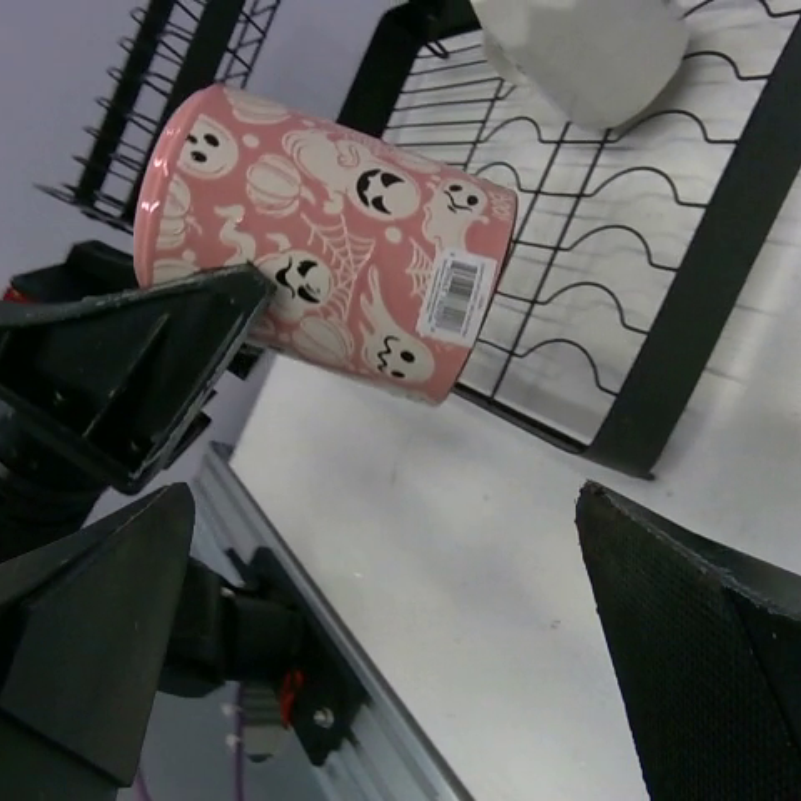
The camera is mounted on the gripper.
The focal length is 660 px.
Q: From the camera's view, which side of the pink cup located at x=382, y=242 should you push, right or left, to slide it away from the white cup located at x=598, y=57?
A: Right.
Q: To widen the gap between the white cup located at x=598, y=57 and the pink cup located at x=382, y=242 by moving only the white cup located at x=598, y=57, should it be shoved right or left in the image?
A: Right.
Q: A time-of-flight sensor at the camera times light round trips. Which gives the shorter round trip: the white cup located at x=598, y=57 or the pink cup located at x=382, y=242?
A: The pink cup.
